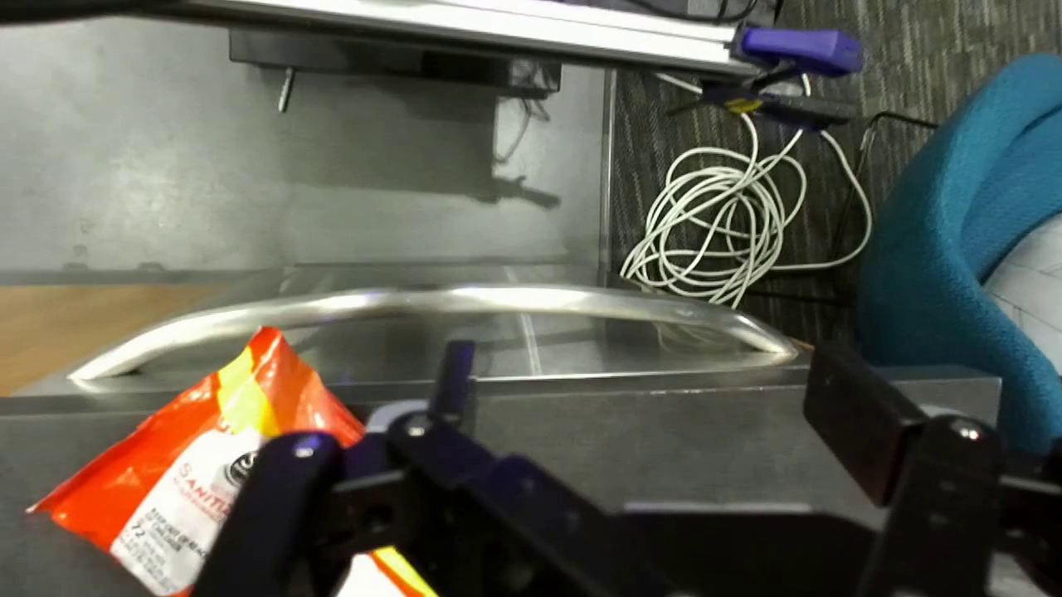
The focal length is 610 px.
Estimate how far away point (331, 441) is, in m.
0.109
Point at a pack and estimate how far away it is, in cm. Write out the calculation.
Location: (198, 482)
Opposite edges: (107, 552), (315, 372)
Size in pixels = √((315 - 107)² + (552 - 372)²) = 275 px
Actual size ≈ 14.3 cm
Depth = focal length · actual size / size in pixels = 610 · 14.3 / 275 = 31.7 cm
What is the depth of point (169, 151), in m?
1.199
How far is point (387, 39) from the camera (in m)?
0.448
